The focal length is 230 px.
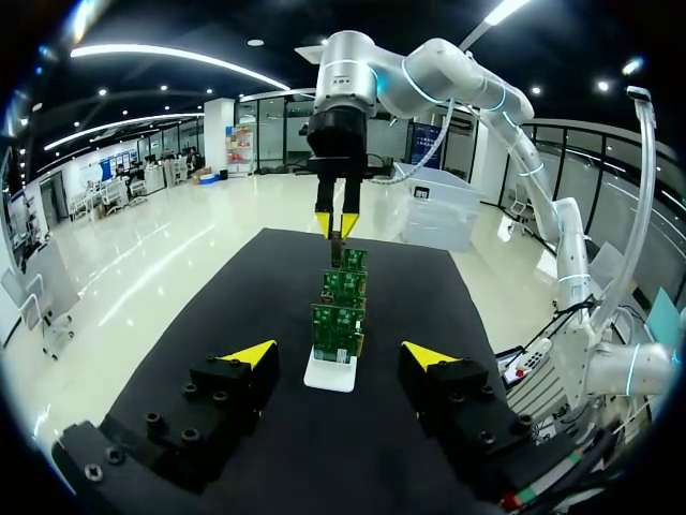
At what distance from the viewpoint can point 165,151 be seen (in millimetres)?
4415

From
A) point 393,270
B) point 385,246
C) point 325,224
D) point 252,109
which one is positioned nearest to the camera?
point 325,224

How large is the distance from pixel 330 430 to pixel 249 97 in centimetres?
682.9

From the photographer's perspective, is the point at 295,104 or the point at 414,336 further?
the point at 295,104

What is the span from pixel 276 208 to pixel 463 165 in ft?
14.971

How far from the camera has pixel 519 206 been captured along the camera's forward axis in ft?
11.184

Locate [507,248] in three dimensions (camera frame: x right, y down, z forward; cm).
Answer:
(240.3, -19.1, 271.1)

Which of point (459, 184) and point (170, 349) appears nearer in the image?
point (170, 349)

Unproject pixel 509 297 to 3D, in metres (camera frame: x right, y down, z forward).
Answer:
(1.578, 0.349, 1.727)

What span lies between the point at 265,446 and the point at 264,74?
203.62 inches

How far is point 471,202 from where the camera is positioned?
2.123 m

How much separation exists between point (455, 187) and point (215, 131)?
5777mm

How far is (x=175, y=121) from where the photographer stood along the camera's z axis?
175.67 inches

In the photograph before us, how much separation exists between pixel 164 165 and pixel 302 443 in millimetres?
6992

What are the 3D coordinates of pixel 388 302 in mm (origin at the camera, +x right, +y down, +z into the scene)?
(101, 94, 512)

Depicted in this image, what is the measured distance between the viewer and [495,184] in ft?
14.585

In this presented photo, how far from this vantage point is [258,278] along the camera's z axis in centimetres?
55.2

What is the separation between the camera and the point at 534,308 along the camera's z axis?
1588 millimetres

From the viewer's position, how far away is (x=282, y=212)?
3.207 m

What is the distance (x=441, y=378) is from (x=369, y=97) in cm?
33.5

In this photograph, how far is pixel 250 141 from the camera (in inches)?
181.98

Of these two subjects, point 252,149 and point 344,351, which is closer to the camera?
point 344,351

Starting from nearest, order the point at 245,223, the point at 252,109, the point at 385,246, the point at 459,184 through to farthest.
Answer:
the point at 385,246 < the point at 459,184 < the point at 245,223 < the point at 252,109
